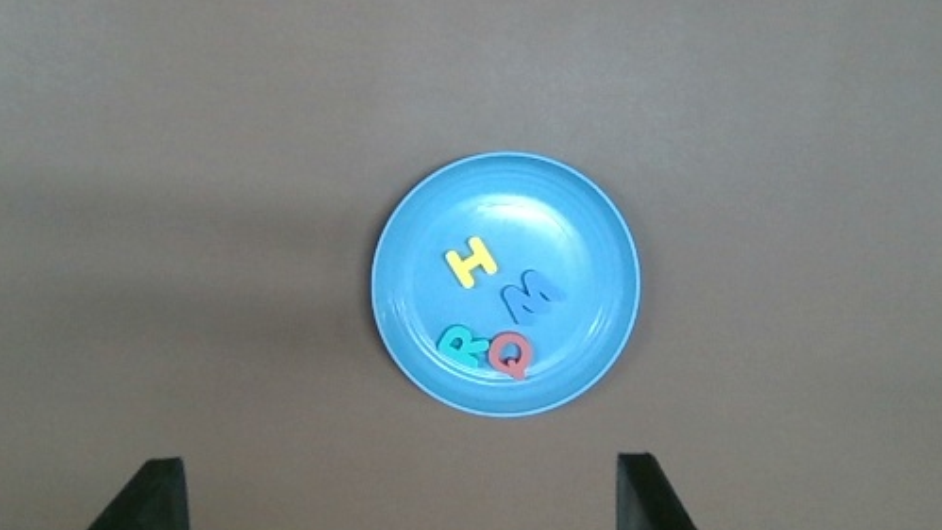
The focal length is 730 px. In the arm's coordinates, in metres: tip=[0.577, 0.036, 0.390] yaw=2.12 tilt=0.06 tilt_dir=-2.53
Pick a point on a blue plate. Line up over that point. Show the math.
Blue plate: pixel (504, 266)
Where the gripper would land: (434, 248)
Gap right in the image: about 0.052 m
Gap up in the image: about -0.014 m
Image right, in the arm's axes = (cos(yaw), sin(yaw)) = (cos(2.12), sin(2.12)) = (-0.522, 0.853)
Image up, in the arm's axes = (-sin(yaw), cos(yaw)) = (-0.853, -0.522)
Move = gap right * image right + gap up * image up = 0.052 * (-0.522, 0.853) + (-0.014) * (-0.853, -0.522) = (-0.015, 0.052) m
New position = tip + move = (0.577, 0.036) + (-0.015, 0.052) = (0.562, 0.088) m
Length of the move = sqrt((-0.015)^2 + 0.052^2) = 0.054 m
Lined up before moving (within 0.02 m)? 0.054 >= 0.02, so no
